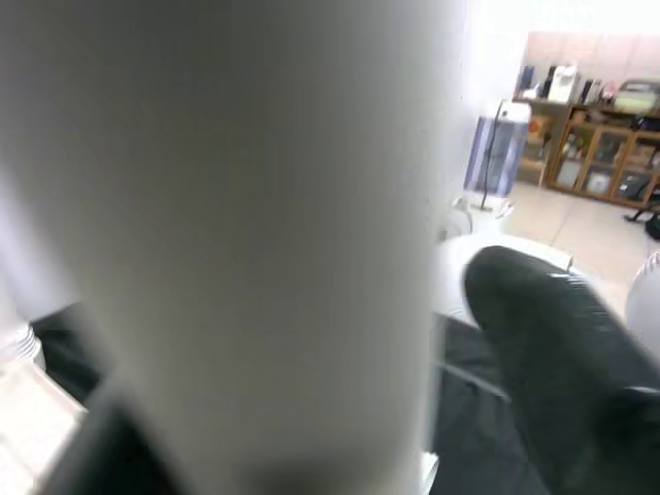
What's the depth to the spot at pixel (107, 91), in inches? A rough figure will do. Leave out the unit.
2

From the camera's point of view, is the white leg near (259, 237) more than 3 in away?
Nope.

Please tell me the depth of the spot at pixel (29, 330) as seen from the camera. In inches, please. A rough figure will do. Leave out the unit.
20

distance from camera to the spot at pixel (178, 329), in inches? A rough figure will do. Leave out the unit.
2

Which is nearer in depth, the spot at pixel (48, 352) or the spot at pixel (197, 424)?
spot at pixel (197, 424)

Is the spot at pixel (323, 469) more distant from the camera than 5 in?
Nope.

